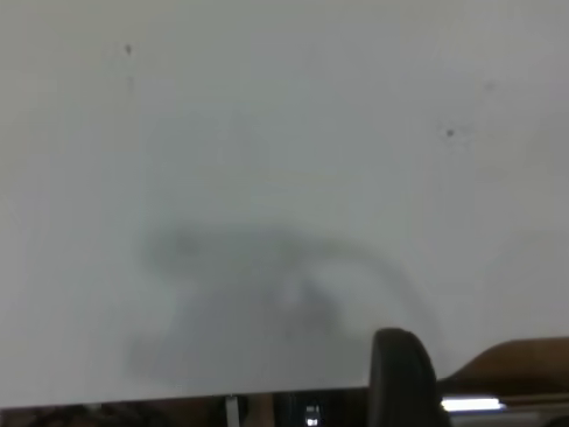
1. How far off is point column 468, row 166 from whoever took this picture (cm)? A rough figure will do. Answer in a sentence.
The range from the camera to point column 468, row 166 is 46 cm.
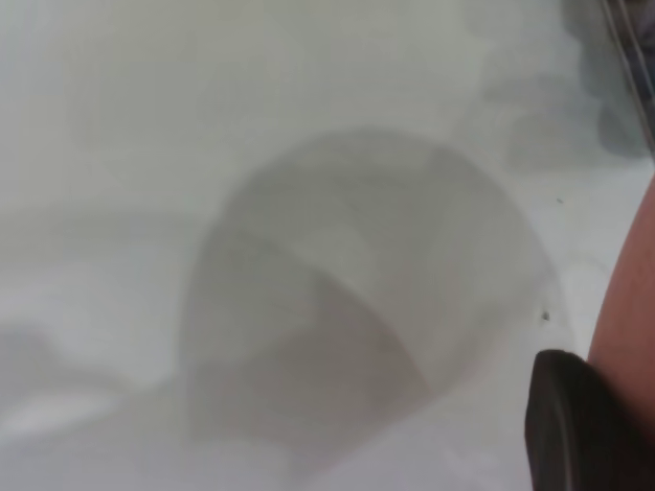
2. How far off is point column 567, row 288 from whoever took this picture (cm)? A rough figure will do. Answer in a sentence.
The range from the camera to point column 567, row 288 is 33 cm.
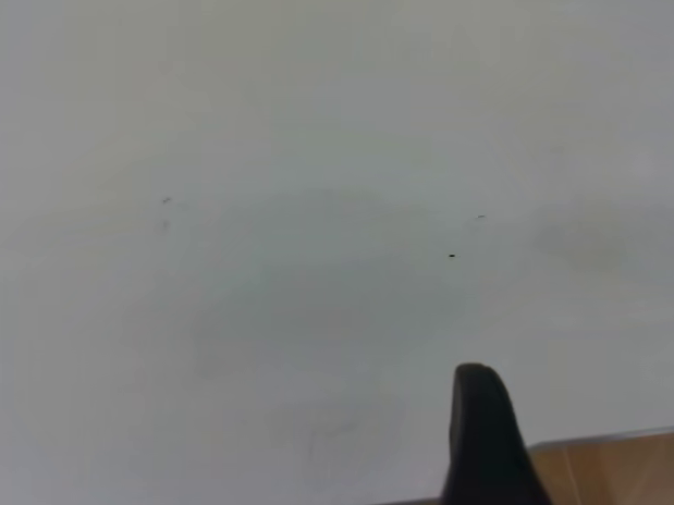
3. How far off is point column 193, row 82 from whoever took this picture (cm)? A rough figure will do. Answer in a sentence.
The range from the camera to point column 193, row 82 is 54 cm.
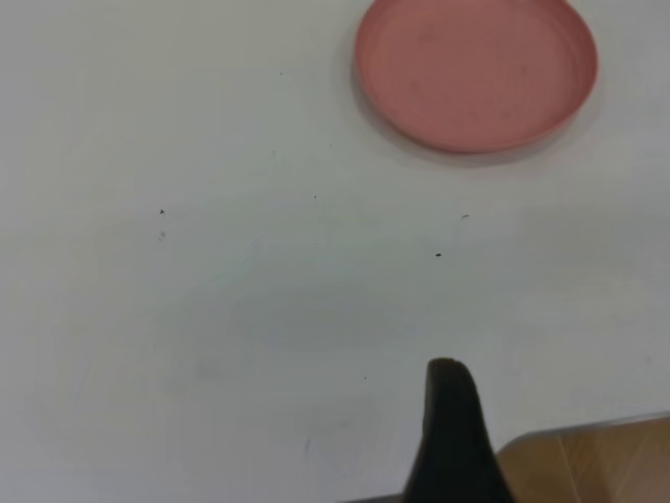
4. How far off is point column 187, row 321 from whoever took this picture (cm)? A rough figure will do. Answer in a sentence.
The range from the camera to point column 187, row 321 is 45 cm.
